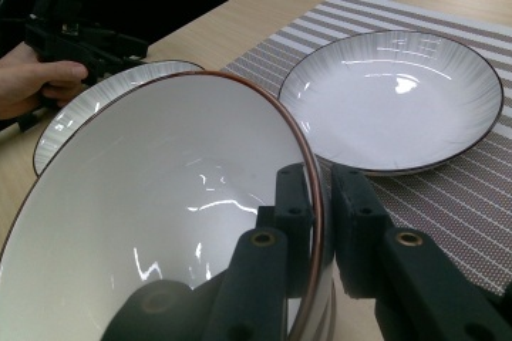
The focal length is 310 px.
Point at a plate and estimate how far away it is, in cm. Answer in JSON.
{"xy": [121, 81], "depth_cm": 35.3}
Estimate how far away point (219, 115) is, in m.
0.17
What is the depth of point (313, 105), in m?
0.30
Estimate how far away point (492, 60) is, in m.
0.30
